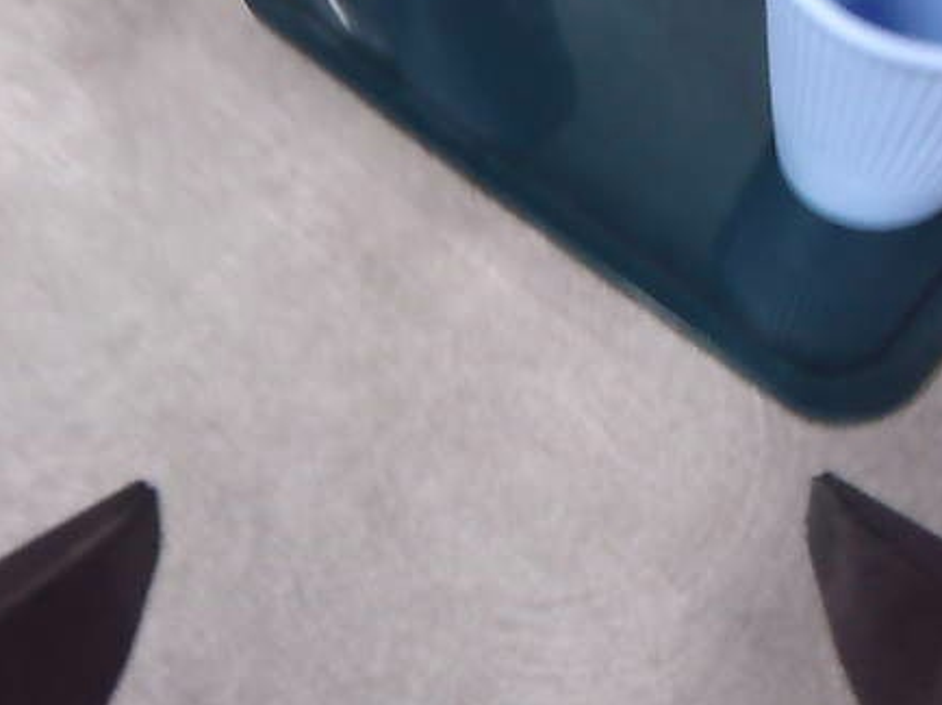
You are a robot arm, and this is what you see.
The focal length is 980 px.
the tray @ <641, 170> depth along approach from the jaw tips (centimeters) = 19.3
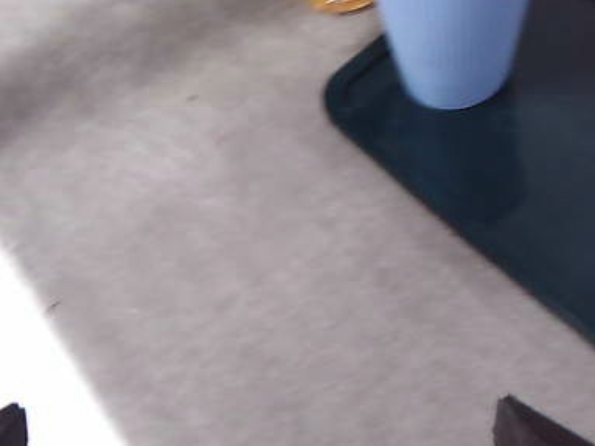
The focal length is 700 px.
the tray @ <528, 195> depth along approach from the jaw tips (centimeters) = 23.2
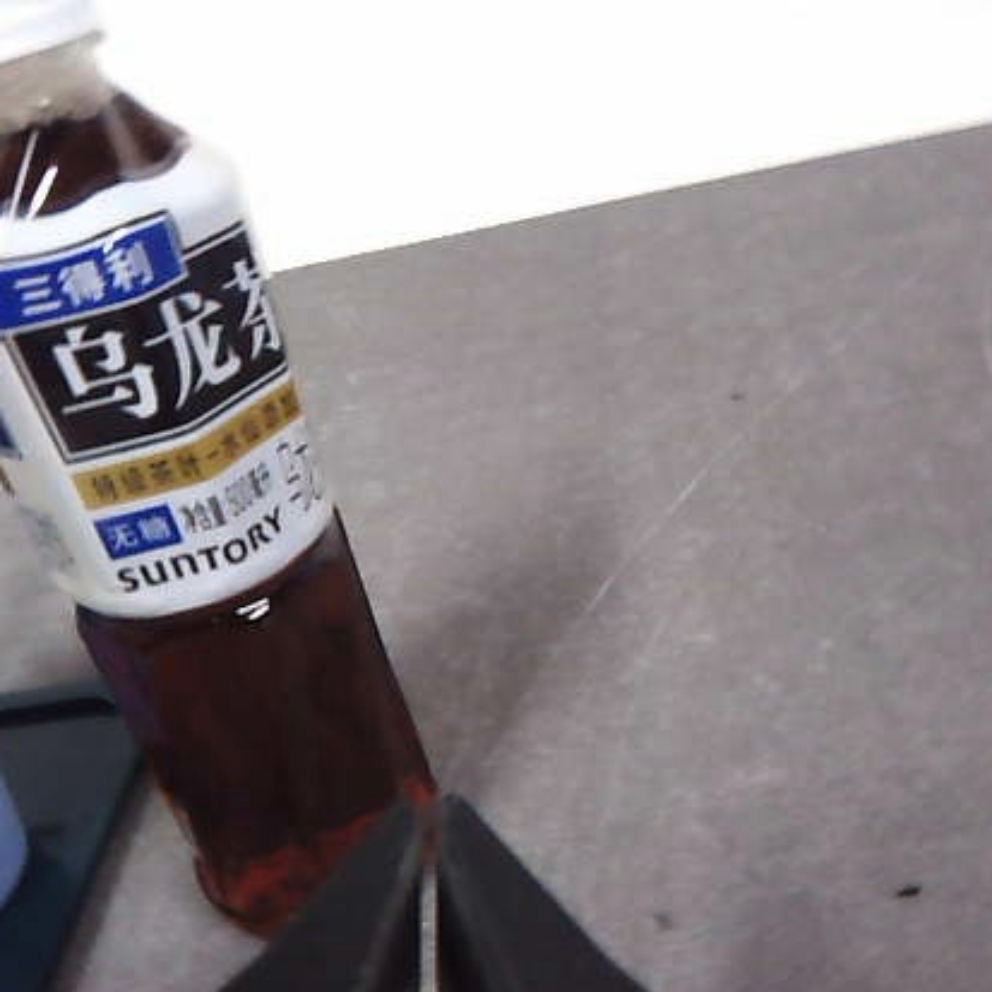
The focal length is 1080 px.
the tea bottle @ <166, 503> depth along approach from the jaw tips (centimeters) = 8.0
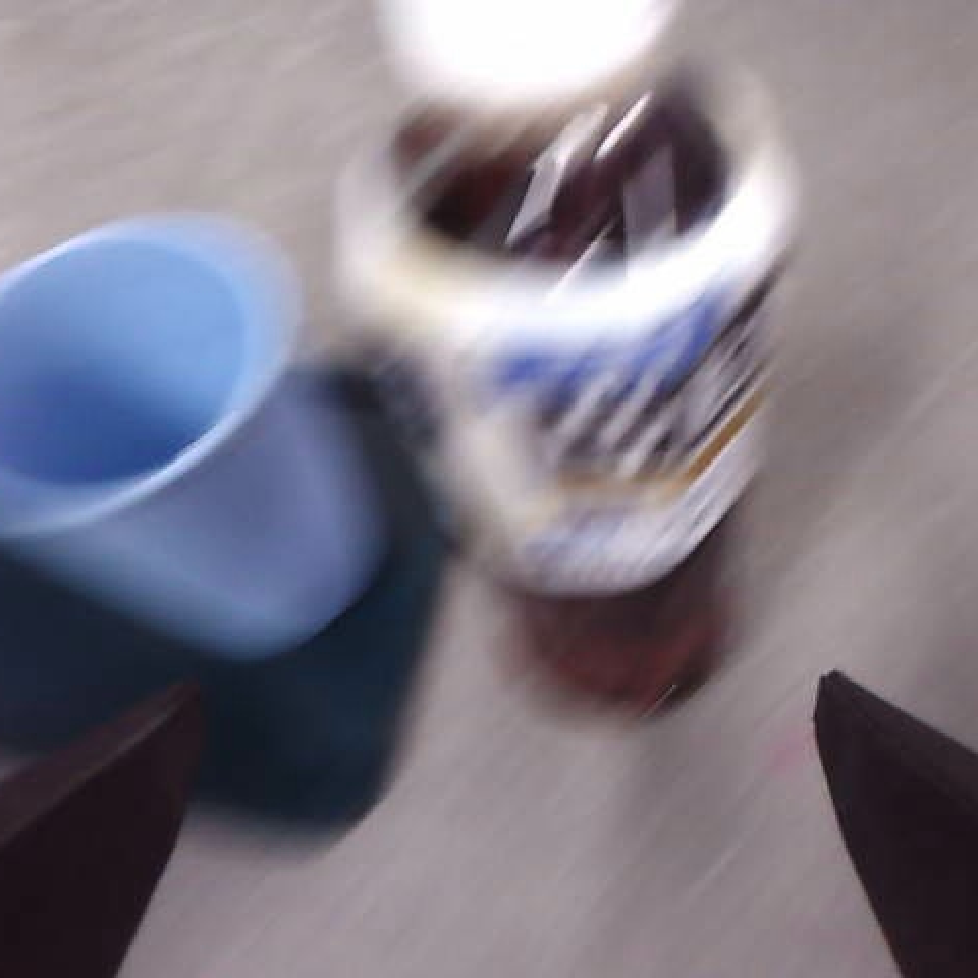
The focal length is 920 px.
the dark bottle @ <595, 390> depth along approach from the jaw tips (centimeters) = 1.3
